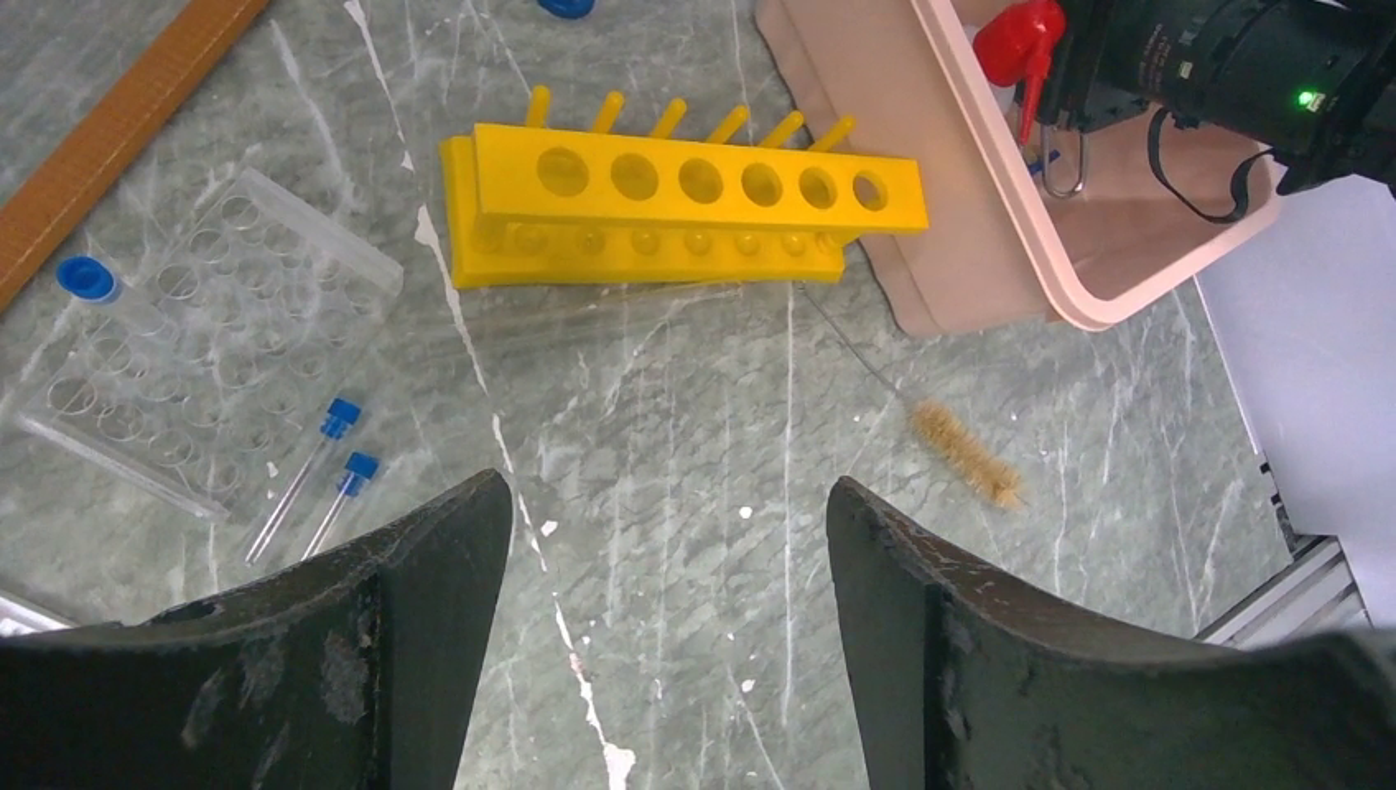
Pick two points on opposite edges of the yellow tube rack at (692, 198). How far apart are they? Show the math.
Actual span ≈ 24.4 cm
Opposite edges: (447, 187), (919, 179)
Span in the image = √((919 − 447)² + (187 − 179)²) = 472 px
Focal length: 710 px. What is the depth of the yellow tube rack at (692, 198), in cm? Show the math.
Distance = focal length × actual span ÷ span in the image = 710 × 24.4 ÷ 472 = 36.7 cm
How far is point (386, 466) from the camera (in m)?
0.337
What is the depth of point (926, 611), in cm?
8.4
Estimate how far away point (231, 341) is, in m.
0.319
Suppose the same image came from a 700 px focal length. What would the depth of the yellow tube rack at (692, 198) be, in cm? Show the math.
Distance = focal length × actual span ÷ span in the image = 700 × 24.4 ÷ 472 = 36.2 cm
